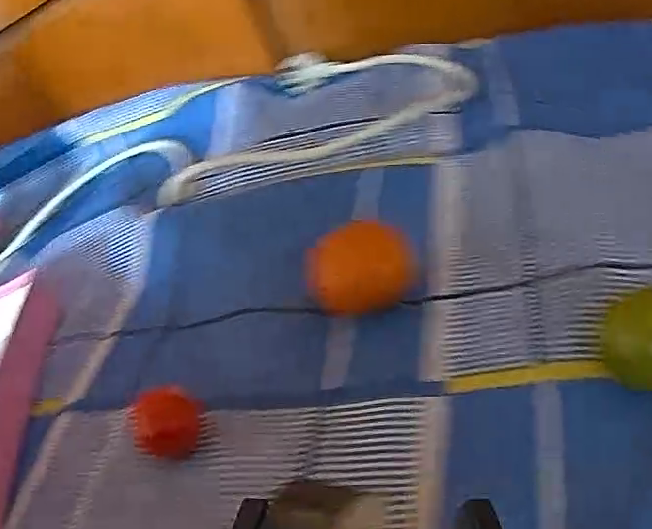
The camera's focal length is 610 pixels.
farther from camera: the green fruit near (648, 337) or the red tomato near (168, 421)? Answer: red tomato
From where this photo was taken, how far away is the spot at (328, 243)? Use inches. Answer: 9
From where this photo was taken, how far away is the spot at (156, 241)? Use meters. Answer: 0.34
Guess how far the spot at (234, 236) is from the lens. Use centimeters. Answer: 32
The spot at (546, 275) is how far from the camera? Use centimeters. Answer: 23
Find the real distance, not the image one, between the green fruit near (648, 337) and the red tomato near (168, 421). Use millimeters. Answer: 165
